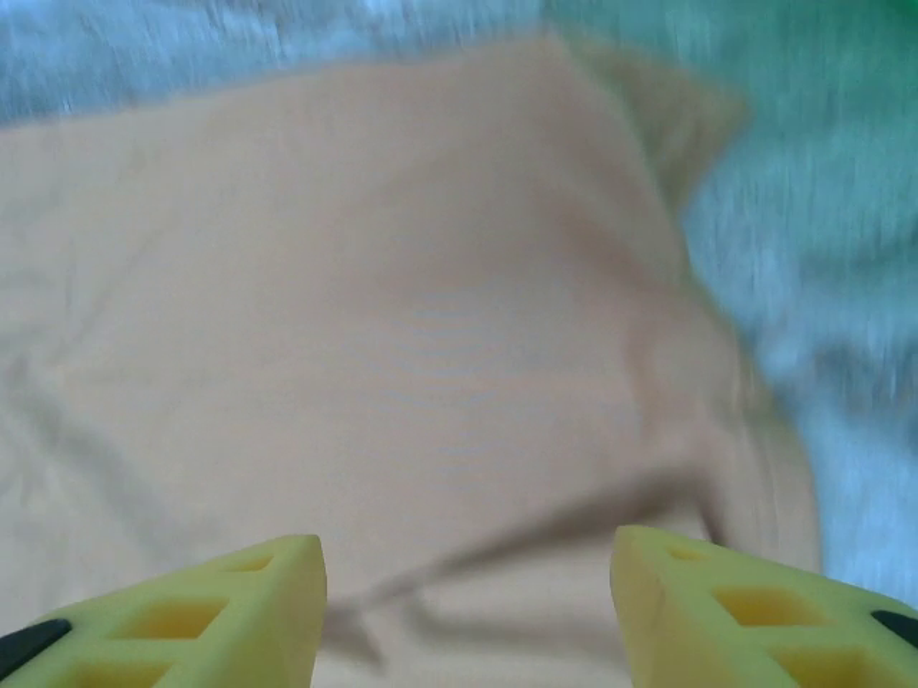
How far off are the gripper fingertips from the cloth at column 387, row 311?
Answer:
11.4 centimeters, roughly.
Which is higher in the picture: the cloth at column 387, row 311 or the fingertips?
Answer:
In the picture, the cloth at column 387, row 311 appears higher than the fingertips.
